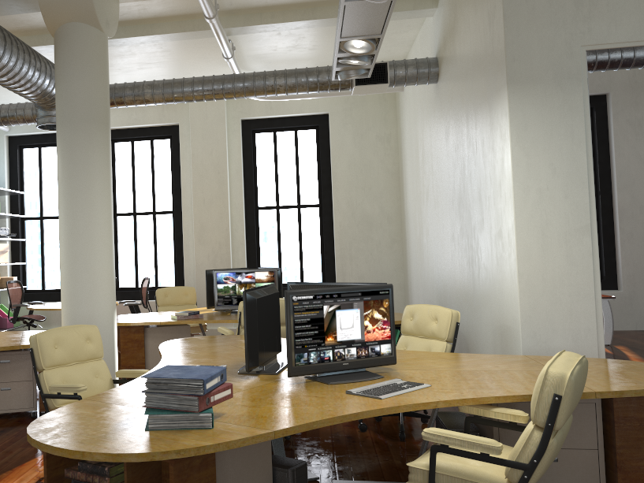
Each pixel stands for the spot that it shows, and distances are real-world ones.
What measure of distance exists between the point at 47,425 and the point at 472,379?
246 centimetres

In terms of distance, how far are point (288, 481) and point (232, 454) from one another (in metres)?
0.42

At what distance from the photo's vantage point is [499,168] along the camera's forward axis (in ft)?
20.5

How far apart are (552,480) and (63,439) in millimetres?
2814

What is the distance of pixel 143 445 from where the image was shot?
9.34 ft

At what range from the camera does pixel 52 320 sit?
1269 cm

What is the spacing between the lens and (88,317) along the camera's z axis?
6.12 metres

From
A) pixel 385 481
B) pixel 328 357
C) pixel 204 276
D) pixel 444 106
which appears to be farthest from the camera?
pixel 204 276

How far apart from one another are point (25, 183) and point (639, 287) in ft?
46.6

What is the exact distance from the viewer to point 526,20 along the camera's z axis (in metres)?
5.90

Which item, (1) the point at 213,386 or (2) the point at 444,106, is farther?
(2) the point at 444,106

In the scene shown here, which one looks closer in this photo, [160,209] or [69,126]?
[69,126]

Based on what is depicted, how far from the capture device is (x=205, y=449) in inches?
113

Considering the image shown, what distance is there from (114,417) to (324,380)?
1358 mm

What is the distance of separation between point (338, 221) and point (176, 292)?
3.69 metres

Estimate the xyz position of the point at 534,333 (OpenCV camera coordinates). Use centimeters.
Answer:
(160, 71, 588)

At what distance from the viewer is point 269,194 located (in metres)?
20.3

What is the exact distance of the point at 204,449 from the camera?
2865 mm

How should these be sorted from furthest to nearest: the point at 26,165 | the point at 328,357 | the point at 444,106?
the point at 26,165 > the point at 444,106 > the point at 328,357

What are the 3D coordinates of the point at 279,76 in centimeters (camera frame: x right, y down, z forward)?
(-52, -203, 867)

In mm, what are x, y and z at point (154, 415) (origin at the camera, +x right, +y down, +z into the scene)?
(-750, 789, 3093)

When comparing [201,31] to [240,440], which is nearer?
[240,440]

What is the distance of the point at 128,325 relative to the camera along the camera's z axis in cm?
795
